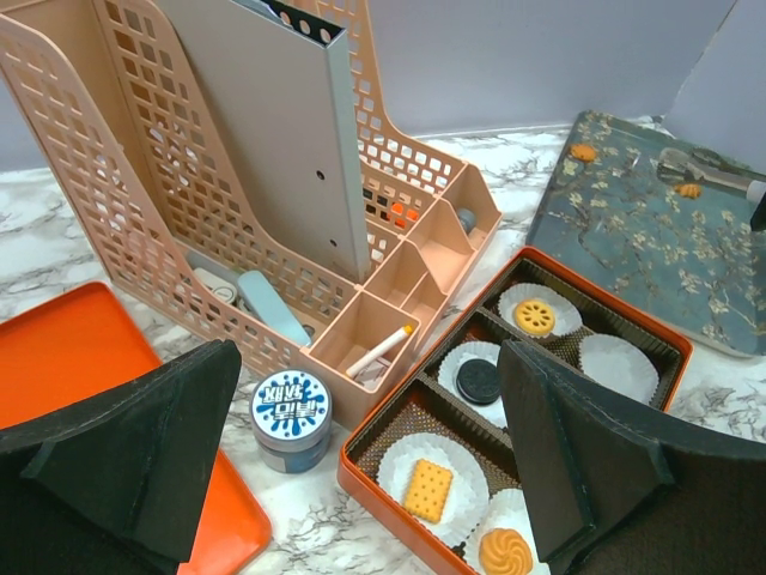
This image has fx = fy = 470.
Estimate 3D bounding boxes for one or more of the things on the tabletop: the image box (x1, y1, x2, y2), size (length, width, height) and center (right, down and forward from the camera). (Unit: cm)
round blue container: [250, 370, 332, 473]; [6.3, 6.0, 6.7]; [-7.4, 11.6, 38.9] cm

